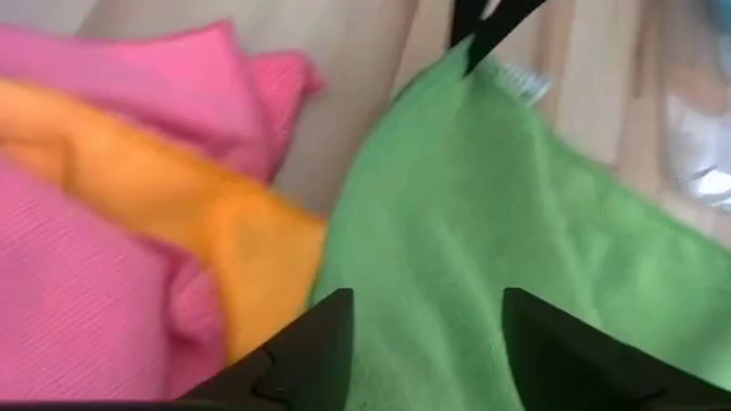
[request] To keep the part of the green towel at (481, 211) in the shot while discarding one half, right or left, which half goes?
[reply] Left
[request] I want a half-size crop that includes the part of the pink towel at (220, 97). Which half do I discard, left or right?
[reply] Right
